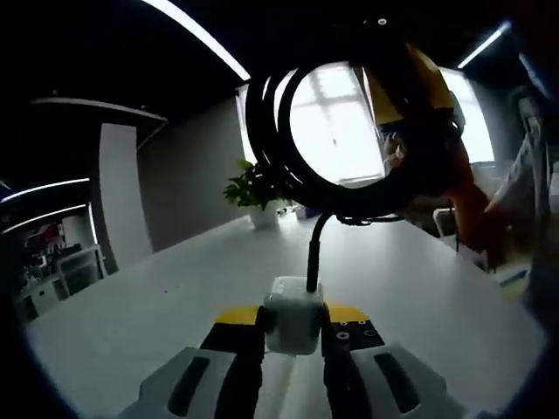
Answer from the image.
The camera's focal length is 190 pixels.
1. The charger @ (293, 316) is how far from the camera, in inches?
Looks like 3.8in.
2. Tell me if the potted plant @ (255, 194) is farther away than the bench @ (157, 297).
yes
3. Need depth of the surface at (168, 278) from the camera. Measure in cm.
Roughly 42.8cm.
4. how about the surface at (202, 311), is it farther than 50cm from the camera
no
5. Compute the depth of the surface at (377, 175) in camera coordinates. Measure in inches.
Its depth is about 82.1in.
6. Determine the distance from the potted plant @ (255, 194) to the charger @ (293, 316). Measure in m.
Somewhere around 0.791m.
